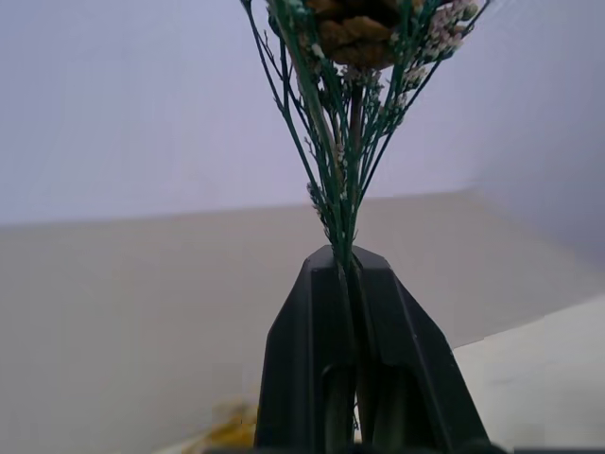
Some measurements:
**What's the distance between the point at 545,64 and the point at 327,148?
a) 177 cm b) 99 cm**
b) 99 cm

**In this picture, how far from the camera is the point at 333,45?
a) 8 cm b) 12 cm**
a) 8 cm

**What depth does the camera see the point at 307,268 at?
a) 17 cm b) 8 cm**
b) 8 cm

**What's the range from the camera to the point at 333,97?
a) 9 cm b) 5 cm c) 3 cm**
a) 9 cm

